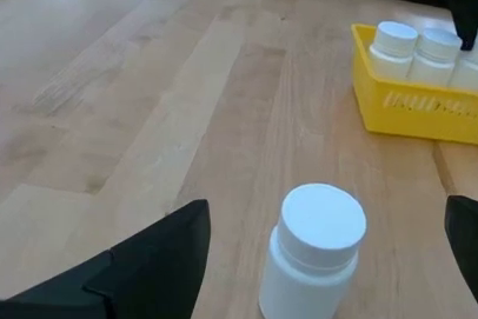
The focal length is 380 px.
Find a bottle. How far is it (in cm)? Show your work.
Location: (319, 228)
Edges: (269, 250), (353, 271)
Size in the image = √((353 - 269)² + (271 - 250)²) = 87 px
Physical size ≈ 3.7 cm
Distance from the camera = focal length × physical size / size in the image = 380 × 3.7 / 87 = 16.2 cm
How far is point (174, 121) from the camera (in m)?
0.29
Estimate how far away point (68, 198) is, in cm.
22.6
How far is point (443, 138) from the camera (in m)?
0.32
